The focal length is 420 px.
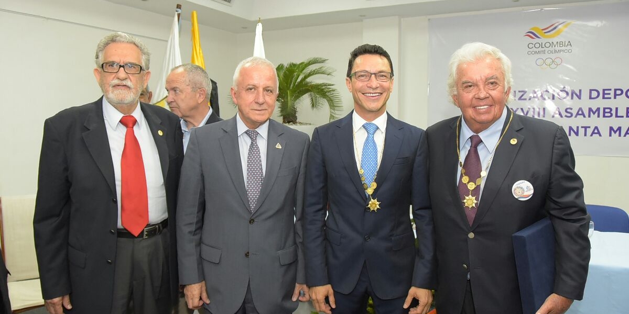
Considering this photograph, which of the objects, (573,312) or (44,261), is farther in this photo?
(573,312)

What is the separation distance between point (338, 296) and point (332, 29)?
231 inches

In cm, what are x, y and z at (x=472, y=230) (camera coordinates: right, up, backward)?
(68, -31, -180)

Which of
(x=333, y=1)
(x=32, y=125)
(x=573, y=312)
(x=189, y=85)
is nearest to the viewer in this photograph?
(x=573, y=312)

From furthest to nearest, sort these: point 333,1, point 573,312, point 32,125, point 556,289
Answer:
point 333,1
point 32,125
point 573,312
point 556,289

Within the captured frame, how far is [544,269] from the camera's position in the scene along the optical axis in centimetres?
169

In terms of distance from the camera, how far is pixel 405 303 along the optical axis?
197 centimetres

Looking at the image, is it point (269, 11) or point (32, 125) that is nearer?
point (32, 125)

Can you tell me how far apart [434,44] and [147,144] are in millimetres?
5397

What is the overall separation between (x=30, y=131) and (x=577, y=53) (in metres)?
7.03

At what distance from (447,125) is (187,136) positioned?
6.57ft

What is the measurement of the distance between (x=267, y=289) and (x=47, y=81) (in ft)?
14.8

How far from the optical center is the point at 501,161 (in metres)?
1.77

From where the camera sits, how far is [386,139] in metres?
2.02

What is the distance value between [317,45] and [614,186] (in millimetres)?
4935

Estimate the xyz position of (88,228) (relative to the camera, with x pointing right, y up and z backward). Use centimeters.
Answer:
(-105, -33, -194)

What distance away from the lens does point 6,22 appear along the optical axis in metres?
4.56

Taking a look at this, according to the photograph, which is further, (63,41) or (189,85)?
(63,41)

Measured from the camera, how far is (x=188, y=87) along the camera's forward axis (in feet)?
10.7

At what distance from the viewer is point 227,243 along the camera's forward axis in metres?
1.95

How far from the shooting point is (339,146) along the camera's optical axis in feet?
6.68

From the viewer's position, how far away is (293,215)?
2.08m

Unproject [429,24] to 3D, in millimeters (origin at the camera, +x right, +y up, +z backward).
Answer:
(1783, 2051, -6496)
